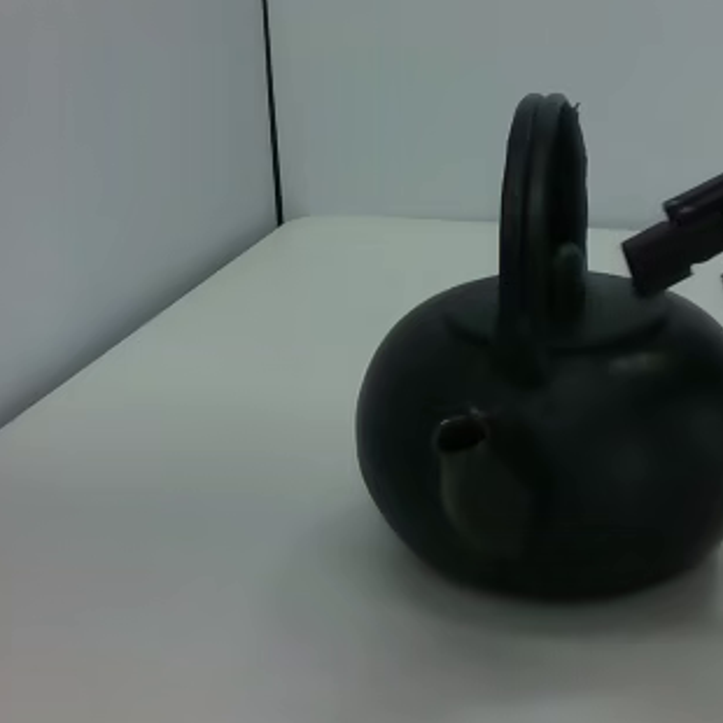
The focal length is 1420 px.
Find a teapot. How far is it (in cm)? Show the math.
Location: (560, 425)
Opposite edges: (371, 494), (666, 294)
Size in the image = √((666 - 371)² + (494 - 294)²) = 356 px
Actual size ≈ 12.0 cm
Distance = focal length · actual size / size in the image = 1420 · 12.0 / 356 = 47.9 cm
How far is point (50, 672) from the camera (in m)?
0.455
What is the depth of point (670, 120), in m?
0.801
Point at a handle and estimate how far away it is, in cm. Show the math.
Location: (546, 208)
Opposite edges: (543, 96), (543, 334)
Size in the image = 334 - 96 = 238 px
Actual size ≈ 7.8 cm
Distance = focal length · actual size / size in the image = 1420 · 7.8 / 238 = 46.5 cm
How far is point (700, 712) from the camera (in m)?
0.411
